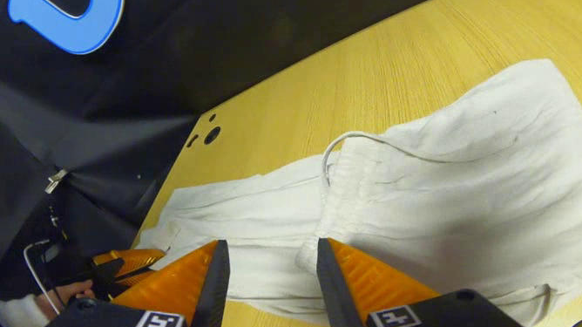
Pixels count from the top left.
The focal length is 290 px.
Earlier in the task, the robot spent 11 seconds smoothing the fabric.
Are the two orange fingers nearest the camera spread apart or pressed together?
The two orange fingers are spread apart.
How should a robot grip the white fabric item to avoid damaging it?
Pinch gently, without yanking.
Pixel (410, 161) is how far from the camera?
The depth is 24.0cm.
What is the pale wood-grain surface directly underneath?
The pale wood-grain surface is underneath the white cloth item.
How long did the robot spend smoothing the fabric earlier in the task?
It spent 11 seconds smoothing the fabric.
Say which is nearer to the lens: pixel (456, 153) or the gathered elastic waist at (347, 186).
I'd say pixel (456, 153).
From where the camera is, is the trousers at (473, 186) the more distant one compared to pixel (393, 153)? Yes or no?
no
